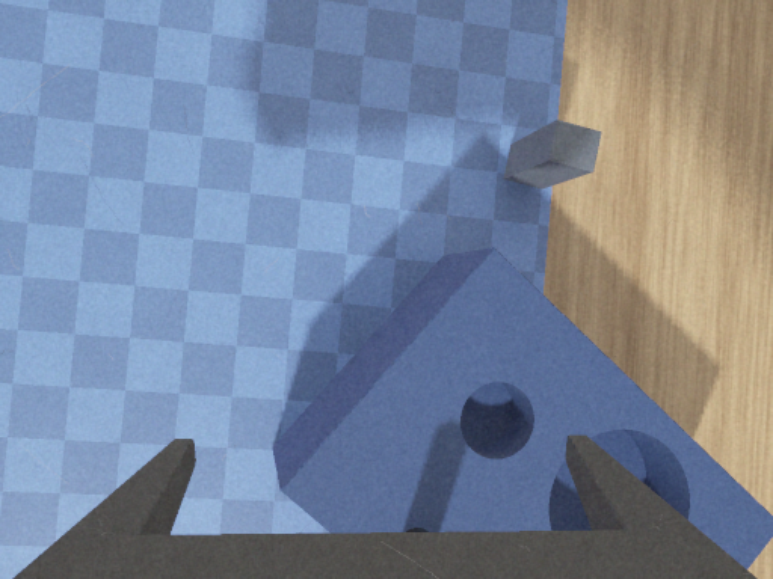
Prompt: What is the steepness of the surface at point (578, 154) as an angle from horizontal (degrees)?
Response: 0

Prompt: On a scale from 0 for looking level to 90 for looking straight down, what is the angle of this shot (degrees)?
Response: 79

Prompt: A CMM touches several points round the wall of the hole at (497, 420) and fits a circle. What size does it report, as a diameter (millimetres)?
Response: 26

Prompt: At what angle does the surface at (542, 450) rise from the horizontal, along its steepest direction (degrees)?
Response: 0

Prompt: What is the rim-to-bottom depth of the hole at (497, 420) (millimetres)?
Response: 20

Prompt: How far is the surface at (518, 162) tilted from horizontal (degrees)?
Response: 90

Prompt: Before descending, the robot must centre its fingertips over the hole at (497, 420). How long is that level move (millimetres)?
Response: 53

